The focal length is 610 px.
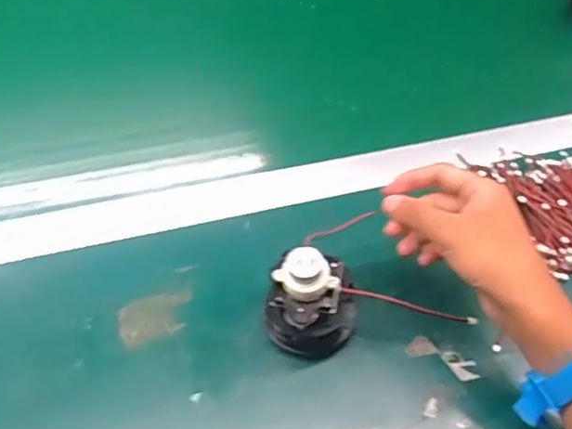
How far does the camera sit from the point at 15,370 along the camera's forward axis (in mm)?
473

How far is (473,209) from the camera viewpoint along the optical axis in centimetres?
39.4

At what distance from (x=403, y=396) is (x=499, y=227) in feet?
0.483

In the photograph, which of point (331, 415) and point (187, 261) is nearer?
point (331, 415)

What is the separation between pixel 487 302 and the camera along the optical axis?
0.392 meters

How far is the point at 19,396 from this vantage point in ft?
1.508

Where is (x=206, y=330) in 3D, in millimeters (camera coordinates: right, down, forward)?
(-60, 89, 475)

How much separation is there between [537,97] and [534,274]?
1.923 feet

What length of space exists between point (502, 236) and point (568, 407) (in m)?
0.116

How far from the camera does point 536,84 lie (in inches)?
34.04

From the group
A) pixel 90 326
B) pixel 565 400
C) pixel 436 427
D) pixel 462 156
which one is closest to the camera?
pixel 565 400

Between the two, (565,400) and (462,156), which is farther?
(462,156)

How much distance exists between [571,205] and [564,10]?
0.362 metres

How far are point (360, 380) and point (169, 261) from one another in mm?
187

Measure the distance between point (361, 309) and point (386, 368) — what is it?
4.9cm

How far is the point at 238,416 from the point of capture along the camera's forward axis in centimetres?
43.3

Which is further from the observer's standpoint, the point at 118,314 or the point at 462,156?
the point at 462,156

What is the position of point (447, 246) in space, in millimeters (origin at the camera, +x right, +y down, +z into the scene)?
(108, 22, 399)

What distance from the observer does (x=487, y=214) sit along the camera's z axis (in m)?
0.382

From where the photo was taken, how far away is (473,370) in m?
0.445

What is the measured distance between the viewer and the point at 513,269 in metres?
0.373

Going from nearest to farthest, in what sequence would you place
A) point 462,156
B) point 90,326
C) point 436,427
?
point 436,427 → point 90,326 → point 462,156

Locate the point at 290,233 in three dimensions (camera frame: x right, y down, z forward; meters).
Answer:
(0.004, 0.016, 0.511)
